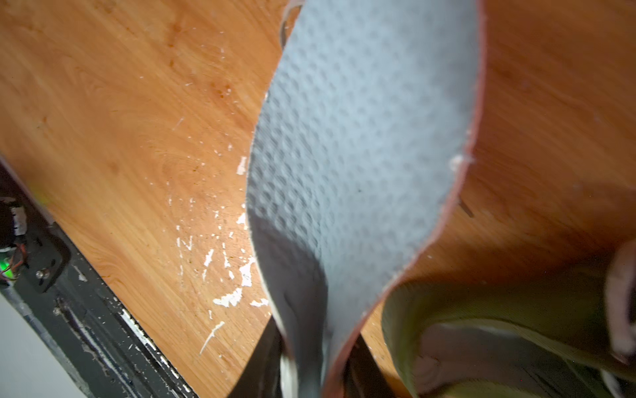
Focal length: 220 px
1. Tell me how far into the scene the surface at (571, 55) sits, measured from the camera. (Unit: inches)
7.2
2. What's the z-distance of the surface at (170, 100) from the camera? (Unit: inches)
10.4
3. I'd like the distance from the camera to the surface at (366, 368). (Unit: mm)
65
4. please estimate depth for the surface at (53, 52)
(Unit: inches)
11.8
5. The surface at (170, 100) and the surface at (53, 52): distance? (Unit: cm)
20.2
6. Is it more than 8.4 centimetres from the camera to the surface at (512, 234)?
Yep.
